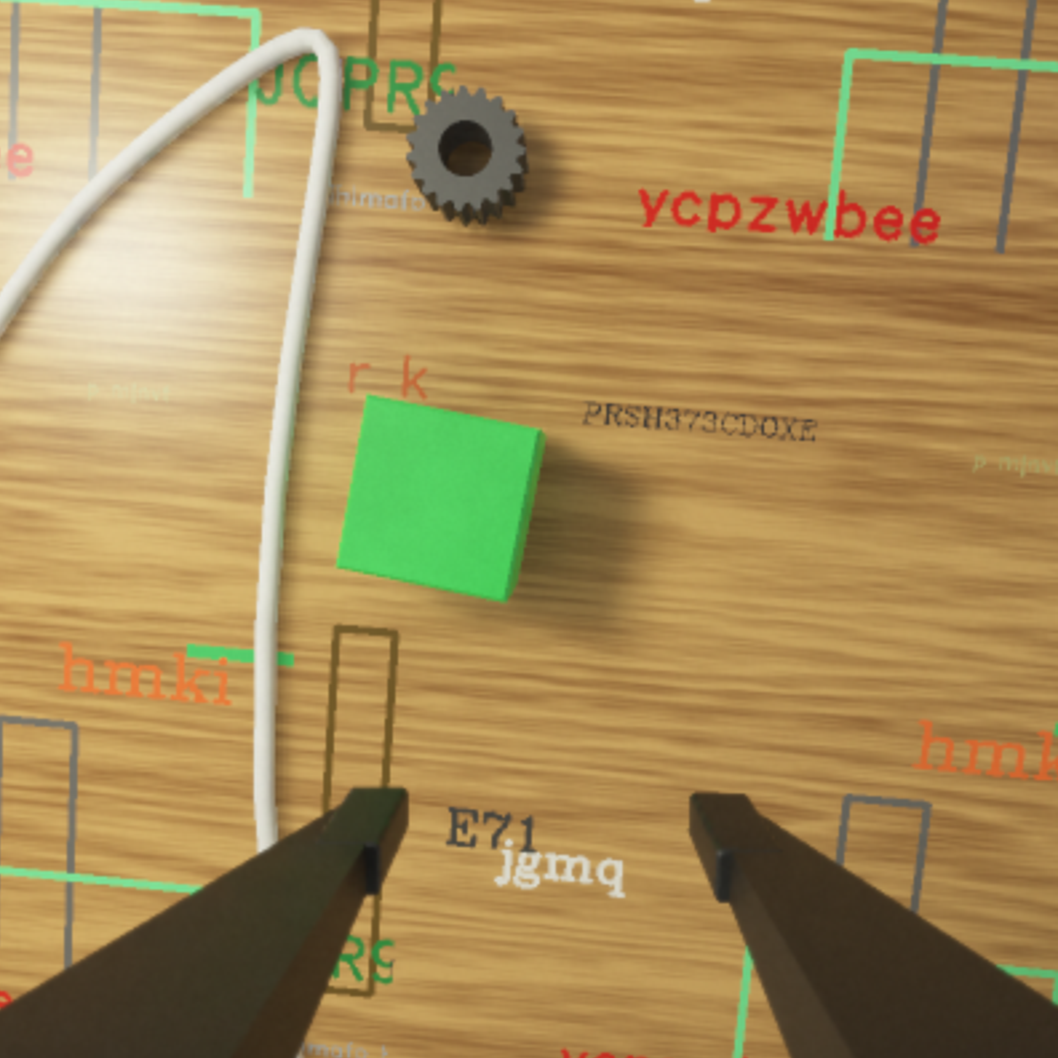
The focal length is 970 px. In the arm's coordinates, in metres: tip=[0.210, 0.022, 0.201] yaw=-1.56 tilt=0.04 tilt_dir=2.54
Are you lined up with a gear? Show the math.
Gear: at (455, 132)
Where the gripper would land: (560, 661)
Error right in the image ~ -0.029 m
Error up in the image ~ 0.147 m
Image right, in the arm's axes = (cos(yaw), sin(yaw)) = (cos(-1.56), sin(-1.56)) = (0.011, -1.000)
Image up, in the arm's axes = (-sin(yaw), cos(yaw)) = (1.000, 0.011)
Move = error right * image right + error up * image up = -0.029 * (0.011, -1.000) + 0.147 * (1.000, 0.011) = (0.147, 0.031) m
New position = tip + move = (0.210, 0.022) + (0.147, 0.031) = (0.357, 0.053) m
Distance to move = sqrt(0.147**2 + 0.031**2) = 0.150 m
Lined up (within 0.02 m)? 0.150 >= 0.02, so no
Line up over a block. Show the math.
Block: at (439, 498)
Where the gripper would land: (560, 661)
Error right in the image ~ -0.029 m
Error up in the image ~ 0.049 m
Image right, in the arm's axes = (cos(yaw), sin(yaw)) = (cos(-1.56), sin(-1.56)) = (0.011, -1.000)
Image up, in the arm's axes = (-sin(yaw), cos(yaw)) = (1.000, 0.011)
Move = error right * image right + error up * image up = -0.029 * (0.011, -1.000) + 0.049 * (1.000, 0.011) = (0.049, 0.030) m
New position = tip + move = (0.210, 0.022) + (0.049, 0.030) = (0.259, 0.052) m
Distance to move = sqrt(0.049**2 + 0.030**2) = 0.057 m
Lined up before the move (within 0.02 m)? 0.057 >= 0.02, so no
